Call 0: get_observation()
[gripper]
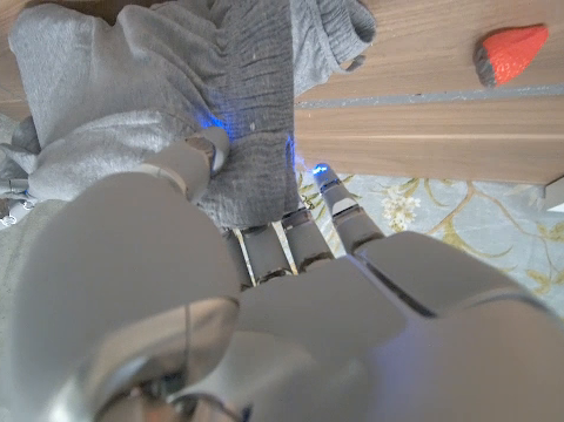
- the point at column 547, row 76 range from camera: 32 cm.
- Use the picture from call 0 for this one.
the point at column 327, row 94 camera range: 40 cm.
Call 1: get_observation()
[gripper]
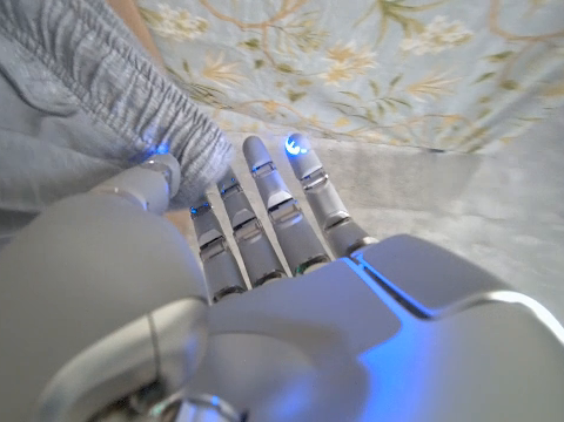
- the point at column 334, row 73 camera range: 55 cm.
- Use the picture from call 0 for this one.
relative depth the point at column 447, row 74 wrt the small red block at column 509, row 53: 7 cm.
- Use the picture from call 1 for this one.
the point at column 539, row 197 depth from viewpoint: 89 cm.
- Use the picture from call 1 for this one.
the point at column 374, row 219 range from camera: 83 cm.
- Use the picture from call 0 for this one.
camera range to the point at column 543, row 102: 36 cm.
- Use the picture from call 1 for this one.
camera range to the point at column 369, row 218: 83 cm.
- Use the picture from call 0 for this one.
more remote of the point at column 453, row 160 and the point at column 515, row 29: The point at column 453, row 160.
